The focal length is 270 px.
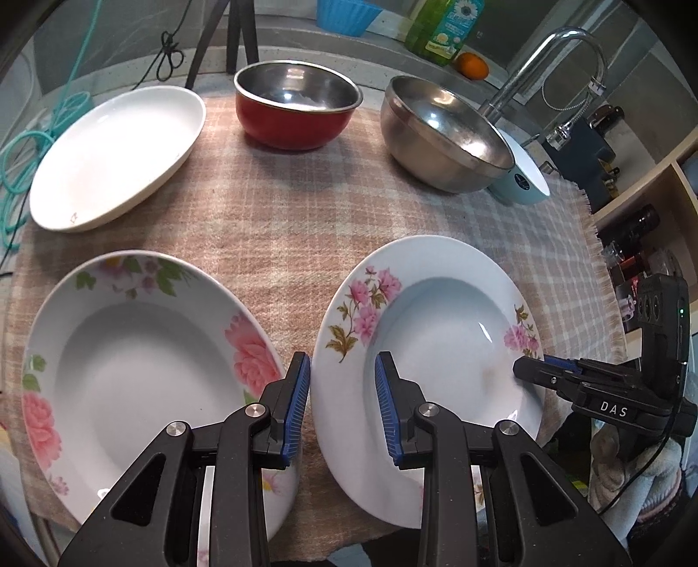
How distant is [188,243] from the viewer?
158 millimetres

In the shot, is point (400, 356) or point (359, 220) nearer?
point (400, 356)

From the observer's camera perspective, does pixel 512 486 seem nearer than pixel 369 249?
Yes

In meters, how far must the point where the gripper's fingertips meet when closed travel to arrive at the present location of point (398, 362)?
0.051

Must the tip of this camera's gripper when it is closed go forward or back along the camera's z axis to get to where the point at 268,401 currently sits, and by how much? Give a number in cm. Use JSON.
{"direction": "back", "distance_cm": 4.6}

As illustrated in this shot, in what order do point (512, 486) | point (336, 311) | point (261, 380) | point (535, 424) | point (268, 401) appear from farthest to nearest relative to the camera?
point (535, 424), point (336, 311), point (261, 380), point (268, 401), point (512, 486)

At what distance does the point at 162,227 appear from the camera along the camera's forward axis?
0.153 m

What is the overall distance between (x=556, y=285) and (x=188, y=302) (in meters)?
0.406

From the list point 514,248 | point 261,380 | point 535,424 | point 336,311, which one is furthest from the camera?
point 514,248

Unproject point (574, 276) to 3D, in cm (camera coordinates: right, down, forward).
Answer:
(37.7, -2.2, 31.9)

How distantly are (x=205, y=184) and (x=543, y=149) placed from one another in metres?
0.759

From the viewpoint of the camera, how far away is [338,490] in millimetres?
130

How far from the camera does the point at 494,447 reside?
61 mm

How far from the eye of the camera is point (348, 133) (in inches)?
9.72

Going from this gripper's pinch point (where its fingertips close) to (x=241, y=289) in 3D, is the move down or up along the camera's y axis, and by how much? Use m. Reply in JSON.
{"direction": "up", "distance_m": 0.035}

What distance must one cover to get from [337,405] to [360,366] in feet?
0.083

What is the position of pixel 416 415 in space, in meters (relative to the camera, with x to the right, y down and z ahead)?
(0.022, 0.039, 0.075)

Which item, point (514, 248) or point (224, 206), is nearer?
point (224, 206)

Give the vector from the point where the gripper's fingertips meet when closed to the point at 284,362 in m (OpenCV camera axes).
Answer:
(-0.035, 0.008, 0.021)

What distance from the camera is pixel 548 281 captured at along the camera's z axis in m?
0.276

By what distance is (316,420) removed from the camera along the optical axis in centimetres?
11.7

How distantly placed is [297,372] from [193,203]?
0.146 metres

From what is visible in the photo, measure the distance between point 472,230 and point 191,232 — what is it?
0.252 meters

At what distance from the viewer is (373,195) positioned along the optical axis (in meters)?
0.218

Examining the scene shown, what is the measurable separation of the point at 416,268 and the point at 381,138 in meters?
0.175

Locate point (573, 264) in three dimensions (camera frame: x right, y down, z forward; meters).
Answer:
(0.388, -0.044, 0.331)

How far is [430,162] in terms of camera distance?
0.644ft
